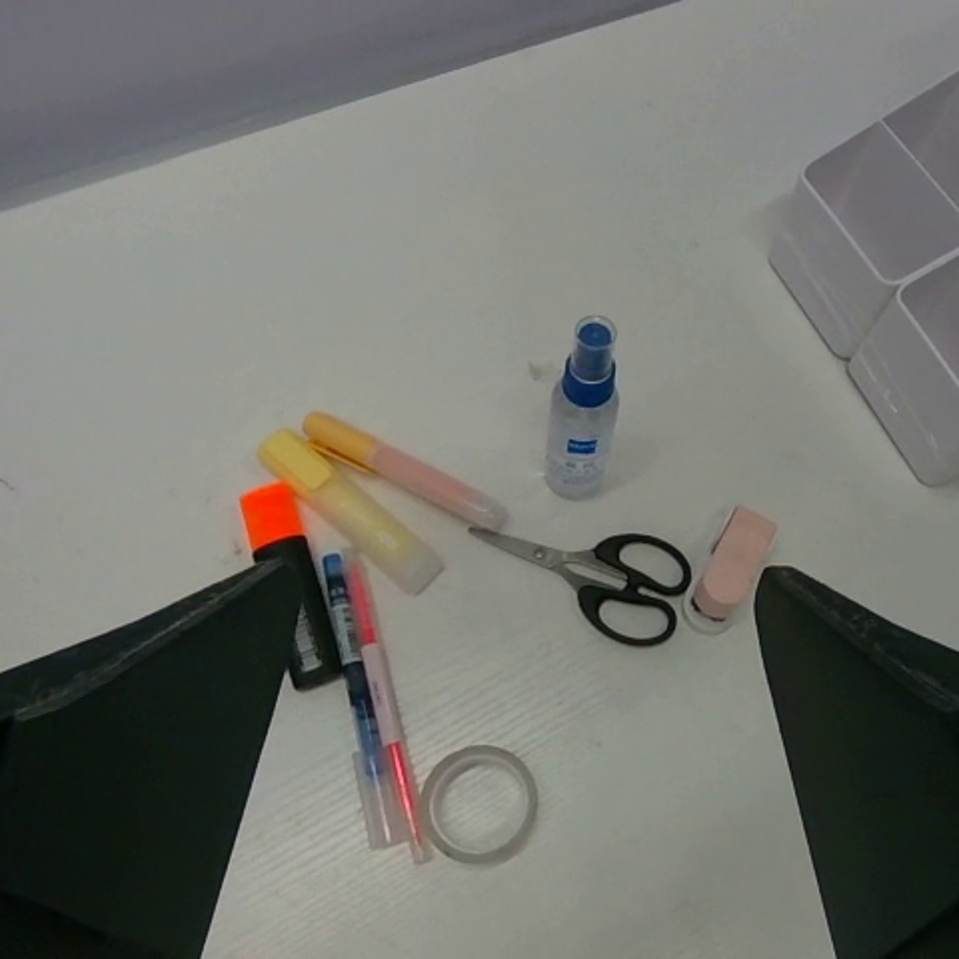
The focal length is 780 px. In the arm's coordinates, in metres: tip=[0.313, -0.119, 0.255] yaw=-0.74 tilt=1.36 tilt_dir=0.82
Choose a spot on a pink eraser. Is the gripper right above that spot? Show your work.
Pink eraser: pixel (738, 558)
Going straight down, the gripper lands at: (513, 764)
Gap right in the image ≈ 0.105 m
Gap up in the image ≈ 0.092 m
Image right, in the arm's axes = (cos(yaw), sin(yaw)) = (cos(-0.74), sin(-0.74)) = (0.738, -0.674)
Image up, in the arm's axes = (-sin(yaw), cos(yaw)) = (0.674, 0.738)
Move = gap right * image right + gap up * image up = 0.105 * (0.738, -0.674) + 0.092 * (0.674, 0.738) = (0.139, -0.003) m
Goal = tip + move = (0.313, -0.119) + (0.139, -0.003) = (0.452, -0.122) m
Length of the move = sqrt(0.139^2 + (-0.003)^2) = 0.139 m
Lined up (within 0.02 m)? 0.139 >= 0.02, so no
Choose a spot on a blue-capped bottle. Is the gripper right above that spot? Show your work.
Blue-capped bottle: pixel (584, 404)
Going straight down, the gripper lands at: (513, 764)
Gap right in the image ≈ 0.026 m
Gap up in the image ≈ 0.138 m
Image right, in the arm's axes = (cos(yaw), sin(yaw)) = (cos(-0.74), sin(-0.74)) = (0.738, -0.674)
Image up, in the arm's axes = (-sin(yaw), cos(yaw)) = (0.674, 0.738)
Move = gap right * image right + gap up * image up = 0.026 * (0.738, -0.674) + 0.138 * (0.674, 0.738) = (0.112, 0.084) m
Goal = tip + move = (0.313, -0.119) + (0.112, 0.084) = (0.425, -0.035) m
Length of the move = sqrt(0.112^2 + 0.084^2) = 0.140 m
Lined up (within 0.02 m)? 0.140 >= 0.02, so no
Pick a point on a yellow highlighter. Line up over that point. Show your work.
Yellow highlighter: pixel (286, 454)
Going straight down, the gripper lands at: (513, 764)
Gap right in the image ≈ -0.123 m
Gap up in the image ≈ 0.150 m
Image right, in the arm's axes = (cos(yaw), sin(yaw)) = (cos(-0.74), sin(-0.74)) = (0.738, -0.674)
Image up, in the arm's axes = (-sin(yaw), cos(yaw)) = (0.674, 0.738)
Move = gap right * image right + gap up * image up = -0.123 * (0.738, -0.674) + 0.150 * (0.674, 0.738) = (0.010, 0.194) m
Goal = tip + move = (0.313, -0.119) + (0.010, 0.194) = (0.323, 0.075) m
Length of the move = sqrt(0.010^2 + 0.194^2) = 0.194 m
Lined up to begin with (within 0.02 m)? 0.194 >= 0.02, so no
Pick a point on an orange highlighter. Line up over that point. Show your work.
Orange highlighter: pixel (334, 438)
Going straight down, the gripper lands at: (513, 764)
Gap right in the image ≈ -0.100 m
Gap up in the image ≈ 0.160 m
Image right, in the arm's axes = (cos(yaw), sin(yaw)) = (cos(-0.74), sin(-0.74)) = (0.738, -0.674)
Image up, in the arm's axes = (-sin(yaw), cos(yaw)) = (0.674, 0.738)
Move = gap right * image right + gap up * image up = -0.100 * (0.738, -0.674) + 0.160 * (0.674, 0.738) = (0.034, 0.185) m
Goal = tip + move = (0.313, -0.119) + (0.034, 0.185) = (0.347, 0.066) m
Length of the move = sqrt(0.034^2 + 0.185^2) = 0.188 m
Lined up to begin with (within 0.02 m)? 0.188 >= 0.02, so no
